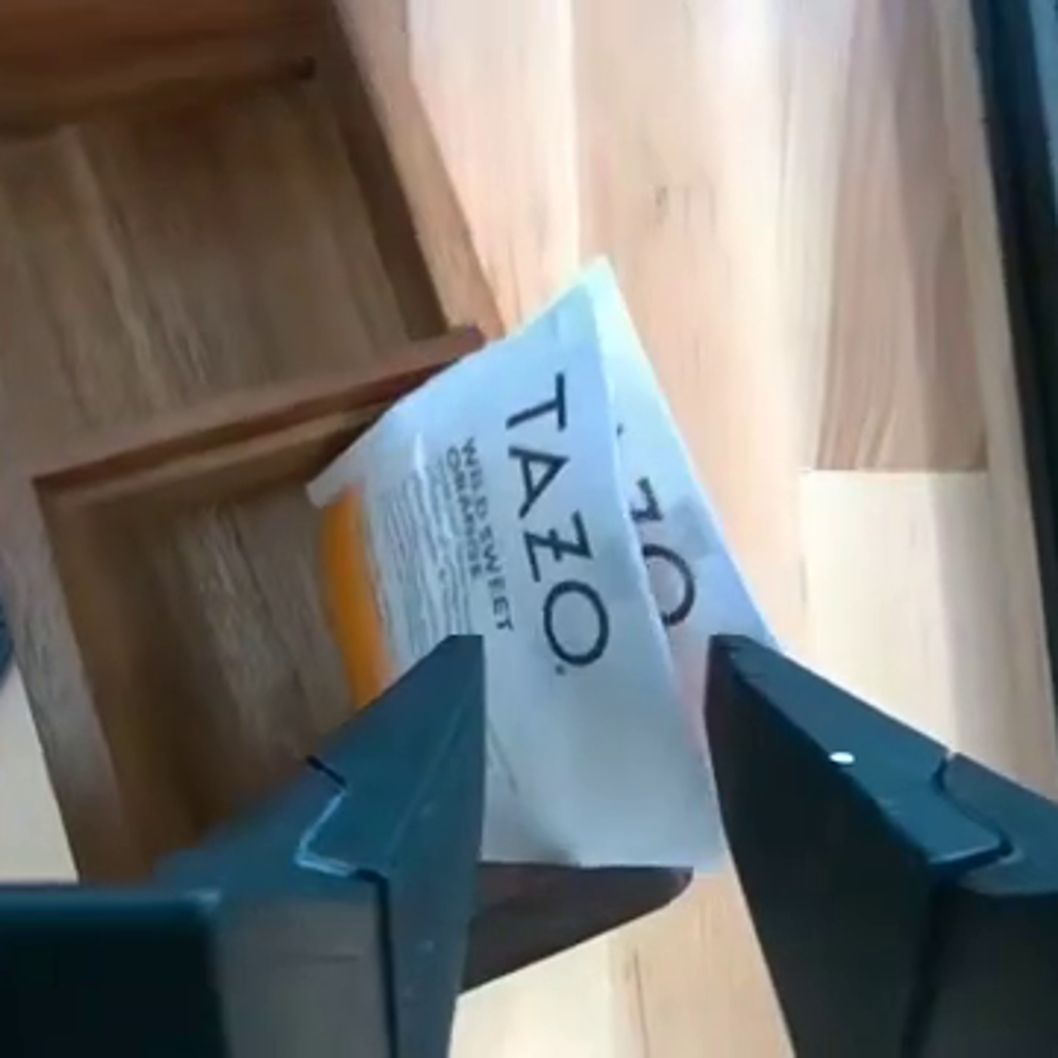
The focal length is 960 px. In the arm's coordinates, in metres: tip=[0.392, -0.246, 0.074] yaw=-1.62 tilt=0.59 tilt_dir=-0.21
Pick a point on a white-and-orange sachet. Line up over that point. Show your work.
White-and-orange sachet: at (527, 601)
Going straight down, the gripper lands at: (615, 691)
Error right in the image: about -0.010 m
Error up in the image: about 0.011 m
Image right, in the arm's axes = (cos(yaw), sin(yaw)) = (cos(-1.62), sin(-1.62)) = (-0.049, -0.999)
Image up, in the arm's axes = (-sin(yaw), cos(yaw)) = (0.999, -0.049)
Move = error right * image right + error up * image up = -0.010 * (-0.049, -0.999) + 0.011 * (0.999, -0.049) = (0.011, 0.009) m
Target = tip + move = (0.392, -0.246) + (0.011, 0.009) = (0.403, -0.237) m
Length of the move = sqrt(0.011^2 + 0.009^2) = 0.014 m
Lined up to begin with (within 0.02 m)? 0.014 < 0.02, so yes
